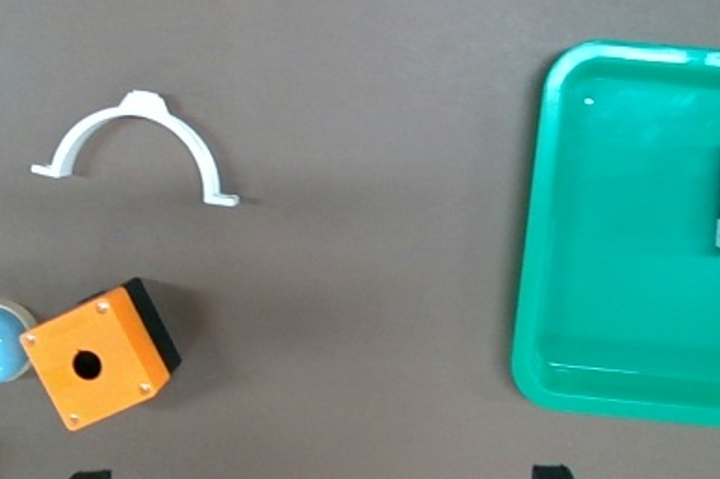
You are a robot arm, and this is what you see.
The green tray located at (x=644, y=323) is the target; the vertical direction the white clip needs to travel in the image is down.
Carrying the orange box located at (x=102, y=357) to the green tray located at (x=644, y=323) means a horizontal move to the right in the frame.
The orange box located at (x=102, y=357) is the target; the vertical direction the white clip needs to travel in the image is down.
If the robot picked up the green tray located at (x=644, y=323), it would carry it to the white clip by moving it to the left in the frame.
